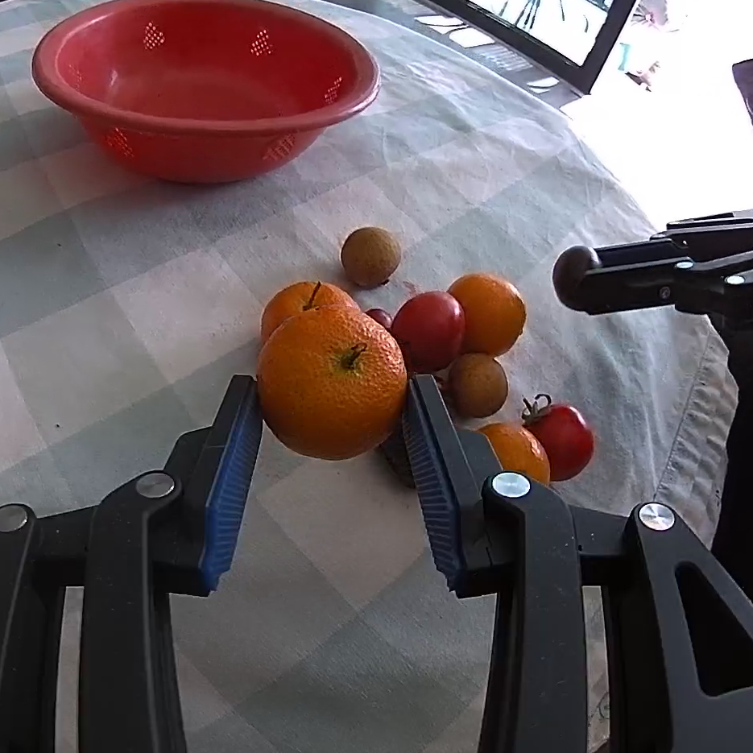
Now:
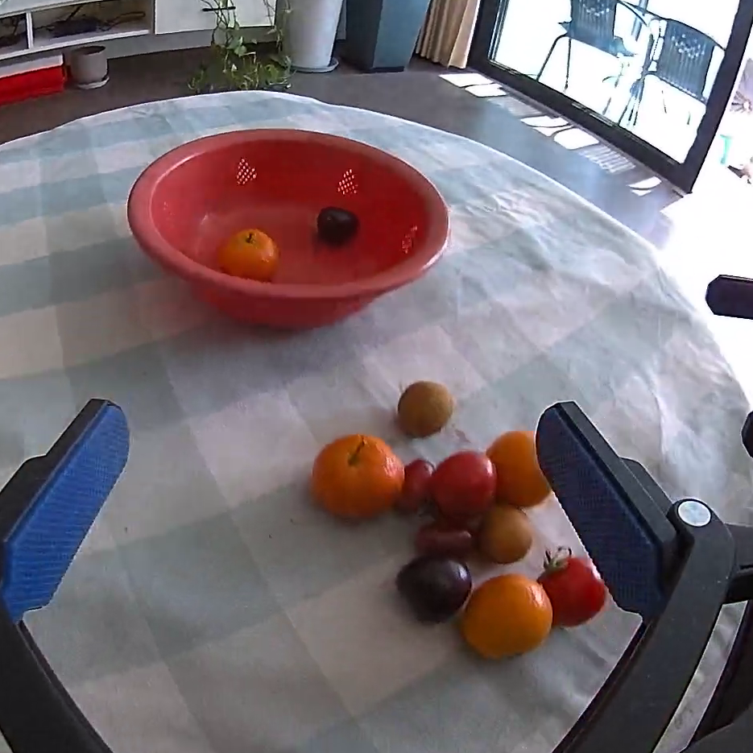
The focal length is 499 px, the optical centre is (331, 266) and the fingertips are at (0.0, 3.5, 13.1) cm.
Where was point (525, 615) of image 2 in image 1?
[524, 468]
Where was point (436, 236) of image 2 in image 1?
[364, 83]
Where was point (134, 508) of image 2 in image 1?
[63, 400]
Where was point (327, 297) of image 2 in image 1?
[261, 130]
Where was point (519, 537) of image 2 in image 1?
[496, 384]
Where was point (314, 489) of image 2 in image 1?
[265, 347]
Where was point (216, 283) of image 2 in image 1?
[137, 124]
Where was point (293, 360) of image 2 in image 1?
[218, 216]
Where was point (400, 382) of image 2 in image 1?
[337, 232]
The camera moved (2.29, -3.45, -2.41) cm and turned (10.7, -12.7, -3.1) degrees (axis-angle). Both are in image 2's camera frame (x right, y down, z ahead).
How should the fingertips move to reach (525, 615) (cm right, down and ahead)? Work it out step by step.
In image 1: (524, 468)
Lens distortion: too large to triangulate
Depth ≈ 15.7 cm
Right of the camera ≈ 8.0 cm
Down from the camera ≈ 14.5 cm
From the fingertips = (right, down, depth) − fingertips = (8.0, 14.5, 15.7) − (0.0, 3.5, 13.1) = (8.0, 11.0, 2.6) cm
Between the fingers? no
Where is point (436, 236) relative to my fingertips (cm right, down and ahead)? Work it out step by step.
In image 1: (364, 83)
Lens distortion: too large to triangulate
Depth ≈ 31.1 cm
Right of the camera ≈ 6.7 cm
Down from the camera ≈ -1.9 cm
From the fingertips = (right, down, depth) − fingertips = (6.7, -1.9, 31.1) − (0.0, 3.5, 13.1) = (6.7, -5.4, 18.0) cm
Between the fingers? no
